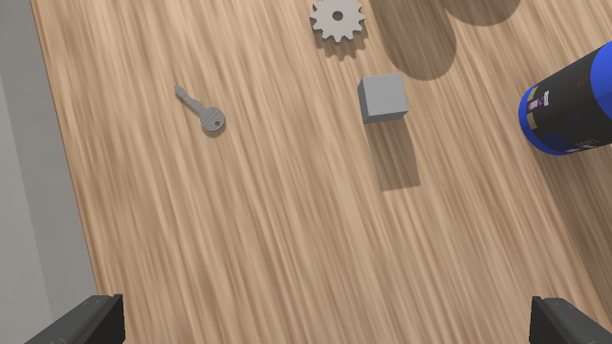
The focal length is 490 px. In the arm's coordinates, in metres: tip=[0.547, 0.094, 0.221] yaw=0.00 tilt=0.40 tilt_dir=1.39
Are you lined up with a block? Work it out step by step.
Block: pixel (382, 97)
Where the gripper would land: (301, 254)
Error right in the image ≈ 0.061 m
Error up in the image ≈ 0.120 m
Image right, in the arm's axes = (cos(yaw), sin(yaw)) = (cos(0.00), sin(0.00)) = (1.000, 0.000)
Image up, in the arm's axes = (-sin(yaw), cos(yaw)) = (0.000, 1.000)
Move = error right × image right + error up × image up = 0.061 × (1.000, 0.000) + 0.120 × (0.000, 1.000) = (0.061, 0.120) m
Target = tip + move = (0.547, 0.094) + (0.061, 0.120) = (0.608, 0.214) m
Distance to move = √(0.061² + 0.120²) = 0.135 m
Lined up (within 0.02 m)? 0.135 ≥ 0.02, so no
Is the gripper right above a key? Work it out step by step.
Key: pixel (206, 114)
Where the gripper would land: (301, 254)
Error right in the image ≈ -0.080 m
Error up in the image ≈ 0.110 m
Image right, in the arm's axes = (cos(yaw), sin(yaw)) = (cos(0.00), sin(0.00)) = (1.000, 0.000)
Image up, in the arm's axes = (-sin(yaw), cos(yaw)) = (0.000, 1.000)
Move = error right × image right + error up × image up = -0.080 × (1.000, 0.000) + 0.110 × (0.000, 1.000) = (-0.080, 0.110) m
Target = tip + move = (0.547, 0.094) + (-0.080, 0.110) = (0.467, 0.204) m
Distance to move = √((-0.080)² + 0.110²) = 0.136 m
Lined up (within 0.02 m)? 0.136 ≥ 0.02, so no
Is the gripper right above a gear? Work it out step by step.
Gear: pixel (334, 26)
Where the gripper would land: (301, 254)
Error right in the image ≈ 0.025 m
Error up in the image ≈ 0.189 m
Image right, in the arm's axes = (cos(yaw), sin(yaw)) = (cos(0.00), sin(0.00)) = (1.000, 0.000)
Image up, in the arm's axes = (-sin(yaw), cos(yaw)) = (0.000, 1.000)
Move = error right × image right + error up × image up = 0.025 × (1.000, 0.000) + 0.189 × (0.000, 1.000) = (0.025, 0.189) m
Target = tip + move = (0.547, 0.094) + (0.025, 0.189) = (0.572, 0.283) m
Distance to move = √(0.025² + 0.189²) = 0.191 m
Lined up (within 0.02 m)? 0.191 ≥ 0.02, so no
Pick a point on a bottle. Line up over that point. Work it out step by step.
Bottle: pixel (604, 96)
Where the gripper would land: (301, 254)
Error right in the image ≈ 0.188 m
Error up in the image ≈ 0.103 m
Image right, in the arm's axes = (cos(yaw), sin(yaw)) = (cos(0.00), sin(0.00)) = (1.000, 0.000)
Image up, in the arm's axes = (-sin(yaw), cos(yaw)) = (0.000, 1.000)
Move = error right × image right + error up × image up = 0.188 × (1.000, 0.000) + 0.103 × (0.000, 1.000) = (0.188, 0.103) m
Target = tip + move = (0.547, 0.094) + (0.188, 0.103) = (0.735, 0.197) m
Distance to move = √(0.188² + 0.103²) = 0.214 m
Lined up before the move (within 0.02 m)? 0.214 ≥ 0.02, so no
